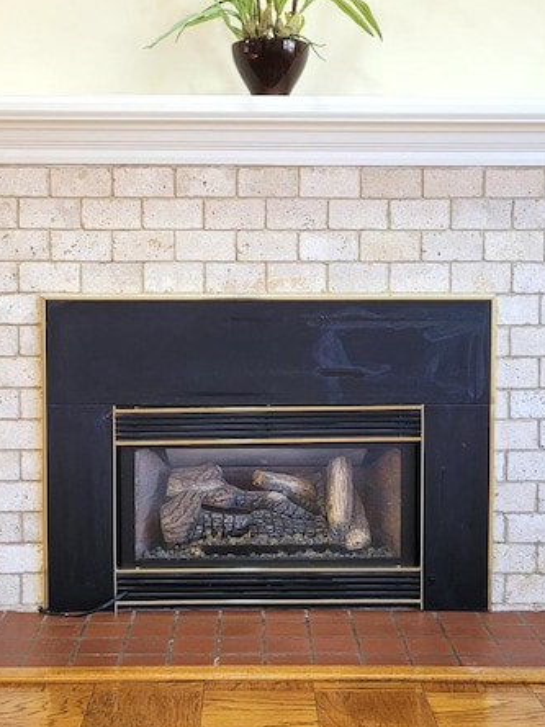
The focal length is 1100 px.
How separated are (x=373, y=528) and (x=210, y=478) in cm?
45

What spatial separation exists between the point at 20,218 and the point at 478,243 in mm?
1151

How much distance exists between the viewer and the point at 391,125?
2.61 metres

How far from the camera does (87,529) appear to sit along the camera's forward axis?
2.81m

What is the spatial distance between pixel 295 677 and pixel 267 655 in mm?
140

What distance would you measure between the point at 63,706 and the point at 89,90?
154 cm

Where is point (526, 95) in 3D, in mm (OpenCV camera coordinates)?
(669, -707, 2885)

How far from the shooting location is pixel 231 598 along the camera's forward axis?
285 cm

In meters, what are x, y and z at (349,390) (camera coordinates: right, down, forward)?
(0.19, 0.07, 2.79)

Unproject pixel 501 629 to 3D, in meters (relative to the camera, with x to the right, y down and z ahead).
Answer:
(0.56, 0.65, 2.73)

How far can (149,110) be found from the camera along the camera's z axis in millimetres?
2557

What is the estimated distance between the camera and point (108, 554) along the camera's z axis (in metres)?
2.82

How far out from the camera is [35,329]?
275 cm

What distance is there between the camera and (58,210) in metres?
2.71

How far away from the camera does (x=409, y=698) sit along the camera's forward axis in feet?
7.68

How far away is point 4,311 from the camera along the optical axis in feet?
9.01

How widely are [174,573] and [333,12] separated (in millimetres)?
1527

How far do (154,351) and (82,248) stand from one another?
0.31 m
